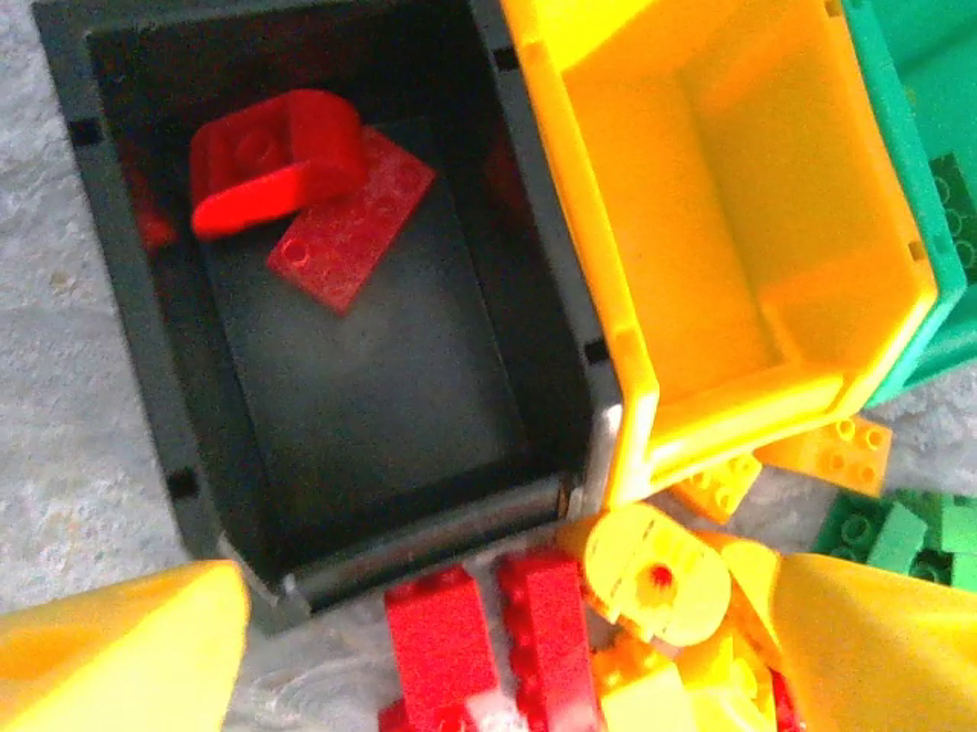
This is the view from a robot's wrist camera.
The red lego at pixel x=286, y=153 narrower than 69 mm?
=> Yes
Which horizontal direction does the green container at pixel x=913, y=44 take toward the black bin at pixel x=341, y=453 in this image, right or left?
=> left
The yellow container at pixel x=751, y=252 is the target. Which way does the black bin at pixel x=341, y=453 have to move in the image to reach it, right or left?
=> right
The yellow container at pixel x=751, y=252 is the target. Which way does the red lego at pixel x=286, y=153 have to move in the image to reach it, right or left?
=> right
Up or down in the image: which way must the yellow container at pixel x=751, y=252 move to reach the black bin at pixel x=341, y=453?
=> down
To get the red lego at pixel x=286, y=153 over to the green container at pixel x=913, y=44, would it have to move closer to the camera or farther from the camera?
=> farther
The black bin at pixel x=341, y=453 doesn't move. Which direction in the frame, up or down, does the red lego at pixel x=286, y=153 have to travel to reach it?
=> down
